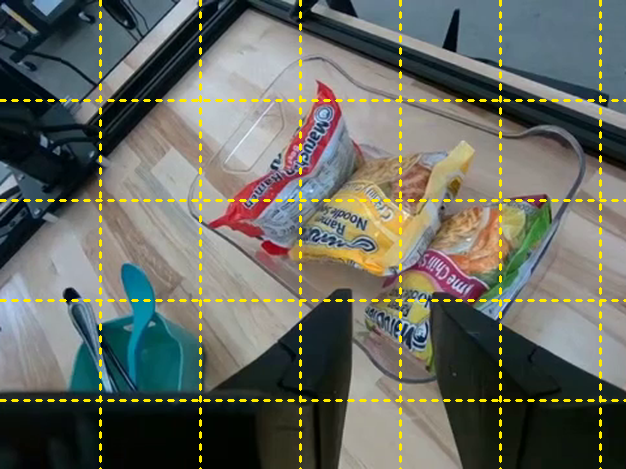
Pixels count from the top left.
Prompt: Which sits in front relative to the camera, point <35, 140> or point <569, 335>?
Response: point <569, 335>

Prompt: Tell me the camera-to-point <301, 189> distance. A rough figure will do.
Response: 13 in

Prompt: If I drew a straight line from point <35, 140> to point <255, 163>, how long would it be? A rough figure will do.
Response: 12 in

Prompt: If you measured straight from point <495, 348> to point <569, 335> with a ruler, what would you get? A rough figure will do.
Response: 10 in

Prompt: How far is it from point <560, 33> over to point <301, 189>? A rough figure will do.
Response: 59 in

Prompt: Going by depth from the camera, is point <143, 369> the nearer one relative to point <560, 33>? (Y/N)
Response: Y

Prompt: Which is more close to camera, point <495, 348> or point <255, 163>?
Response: point <495, 348>

